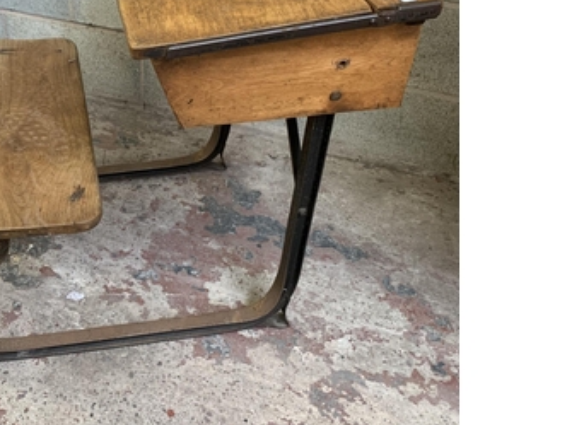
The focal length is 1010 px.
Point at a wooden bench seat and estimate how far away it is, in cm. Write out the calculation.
Position in the image: (35, 142)
Edges: (33, 41), (38, 234)
Size in pixels = sqrt((38 - 33)^2 + (234 - 41)^2) = 193 px
Physical size: about 35.3 cm
Depth = focal length * physical size / size in pixels = 1010 * 35.3 / 193 = 184.7 cm
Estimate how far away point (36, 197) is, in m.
1.728
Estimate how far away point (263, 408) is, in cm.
183.4
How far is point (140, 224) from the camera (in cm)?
224.6
